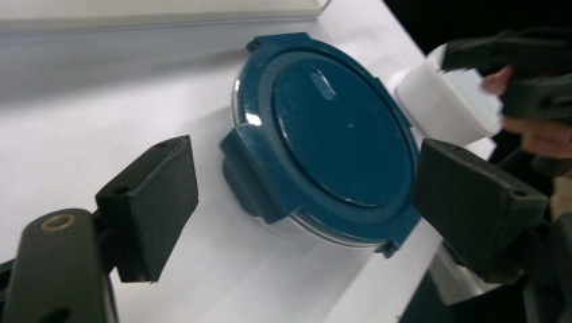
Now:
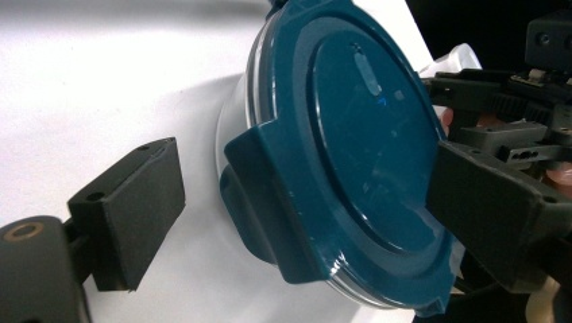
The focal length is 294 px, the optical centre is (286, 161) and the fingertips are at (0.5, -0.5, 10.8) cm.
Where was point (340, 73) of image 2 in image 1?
[298, 89]
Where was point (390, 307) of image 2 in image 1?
[355, 245]
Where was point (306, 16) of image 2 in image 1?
[269, 55]
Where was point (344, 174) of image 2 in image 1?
[303, 153]
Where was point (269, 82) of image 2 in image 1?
[241, 102]
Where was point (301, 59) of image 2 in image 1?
[266, 84]
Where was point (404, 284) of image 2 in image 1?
[364, 227]
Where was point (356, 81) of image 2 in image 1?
[312, 92]
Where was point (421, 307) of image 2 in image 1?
[380, 243]
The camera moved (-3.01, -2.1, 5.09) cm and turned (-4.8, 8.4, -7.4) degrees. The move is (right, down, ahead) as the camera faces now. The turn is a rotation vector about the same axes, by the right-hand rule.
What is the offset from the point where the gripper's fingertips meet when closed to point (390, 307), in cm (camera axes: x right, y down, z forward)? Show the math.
Same point in image 1: (355, 245)
Lens distortion: small
With the camera's turn undone = (355, 245) rotated by (4.8, -8.4, 7.4) degrees = (301, 223)
Disparity in x = 301 - 390 = -89 px
Pixels from centre = 301 - 286 = 15 px
Depth = (focal length * move right - pixels from centre * move ahead) / disparity = (294 * (-3.01) - 15 * 5.09) / (-89) = (-884.94 - 76.35) / (-89) = -961.29 / (-89) = 10.8 cm
Right of the camera = (x - centre x) * depth / focal length = (390 - 286) * 10.8 / 294 = 3.8 cm
Down from the camera = (y - centre y) * depth / focal length = (307 - 161) * 10.8 / 294 = 5.4 cm
Offset = (right, down, depth) - fingertips = (3.8, 5.4, 10.8) - (0.5, -0.5, 10.8) = (3.3, 5.9, 0.0) cm
Between the fingers? no
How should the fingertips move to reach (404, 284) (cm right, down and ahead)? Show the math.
Same point in image 1: (364, 227)
Lens distortion: small
With the camera's turn undone = (364, 227) rotated by (4.8, -8.4, 7.4) degrees = (311, 207)
Disparity in x = 311 - 404 = -93 px
Pixels from centre = 311 - 286 = 25 px
Depth = (focal length * move right - pixels from centre * move ahead) / disparity = (294 * (-3.01) - 25 * 5.09) / (-93) = (-884.94 - 127.25) / (-93) = -1012.19 / (-93) = 10.9 cm
Right of the camera = (x - centre x) * depth / focal length = (404 - 286) * 10.9 / 294 = 4.4 cm
Down from the camera = (y - centre y) * depth / focal length = (284 - 161) * 10.9 / 294 = 4.6 cm
Offset = (right, down, depth) - fingertips = (4.4, 4.6, 10.9) - (0.5, -0.5, 10.8) = (3.9, 5.1, 0.1) cm
Between the fingers? no
